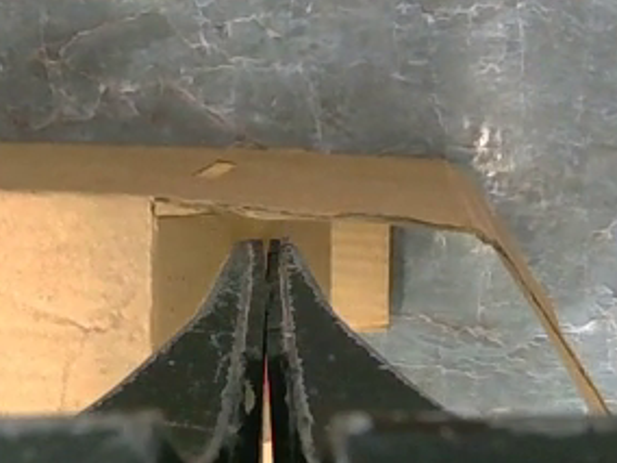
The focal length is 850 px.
nearer of the spot at (563, 185) and the spot at (240, 333): the spot at (240, 333)
which farther the spot at (98, 388) or the spot at (509, 148): the spot at (509, 148)
the spot at (276, 90) observed depth: 22.4 centimeters
